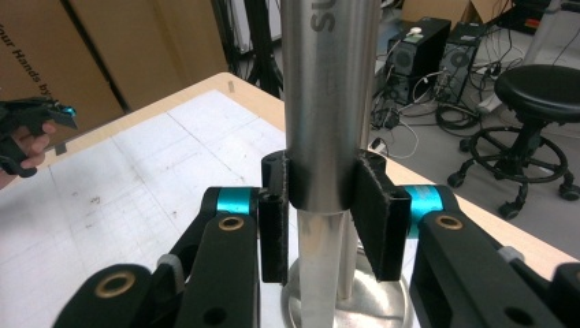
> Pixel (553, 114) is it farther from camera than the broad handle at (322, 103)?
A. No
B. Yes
B
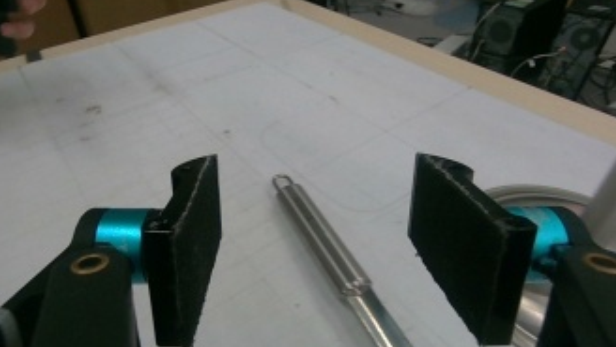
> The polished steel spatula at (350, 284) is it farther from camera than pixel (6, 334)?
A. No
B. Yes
B
